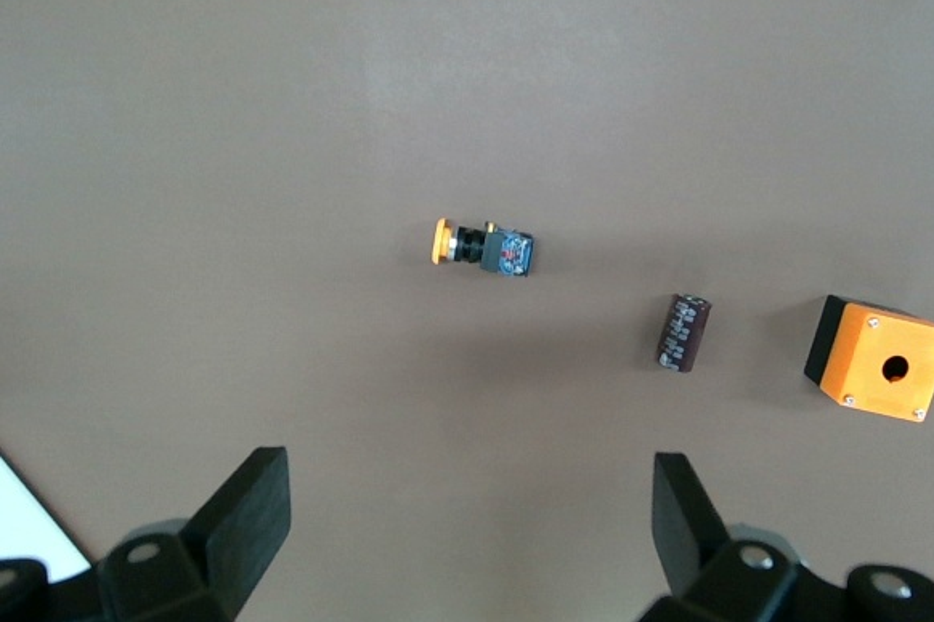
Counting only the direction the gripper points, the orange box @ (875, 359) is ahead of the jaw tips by 12 in.
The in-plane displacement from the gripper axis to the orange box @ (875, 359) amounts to 12 in to the right and 3 in down.
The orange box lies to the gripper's right.
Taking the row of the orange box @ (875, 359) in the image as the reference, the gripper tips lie below it.
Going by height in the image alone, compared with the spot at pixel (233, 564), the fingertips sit higher.
